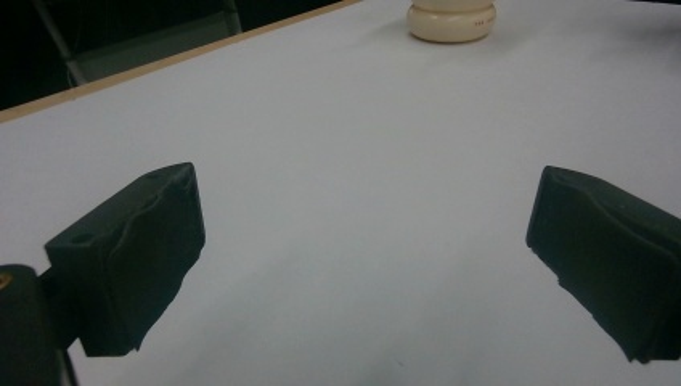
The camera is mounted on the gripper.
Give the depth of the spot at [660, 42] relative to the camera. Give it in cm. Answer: around 37.1 centimeters
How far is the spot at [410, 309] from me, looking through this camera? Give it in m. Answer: around 0.153 meters
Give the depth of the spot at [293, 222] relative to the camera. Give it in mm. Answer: around 199 millimeters
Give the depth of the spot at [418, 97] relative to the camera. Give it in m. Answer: around 0.308 meters
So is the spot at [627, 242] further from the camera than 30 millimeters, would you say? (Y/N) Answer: Y
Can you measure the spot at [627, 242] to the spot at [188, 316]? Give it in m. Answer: around 0.160 meters
